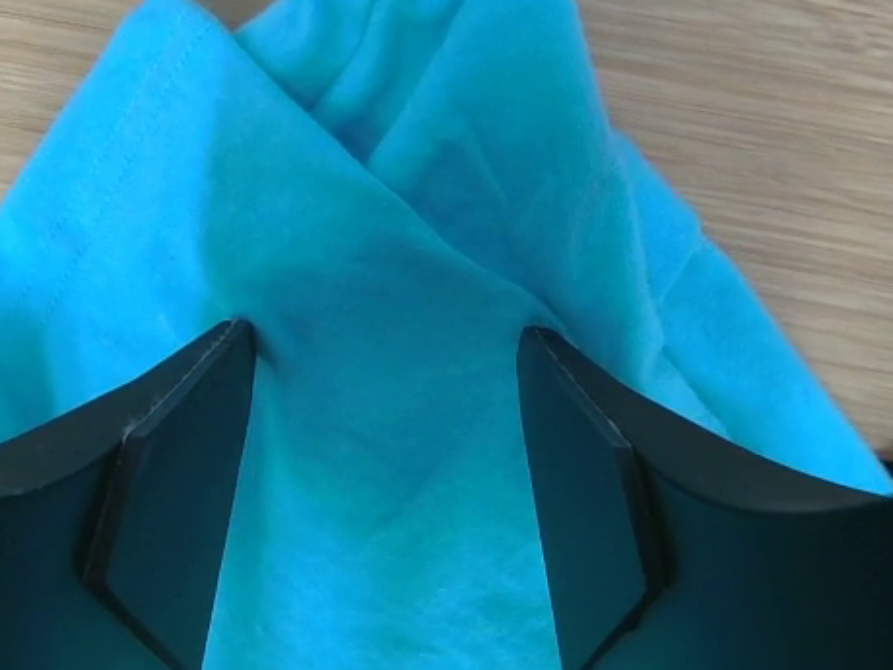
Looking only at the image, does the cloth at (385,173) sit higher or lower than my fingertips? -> higher
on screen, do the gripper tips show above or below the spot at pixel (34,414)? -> above
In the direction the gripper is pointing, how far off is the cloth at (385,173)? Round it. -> around 1in
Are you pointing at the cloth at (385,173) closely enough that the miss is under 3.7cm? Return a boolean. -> true
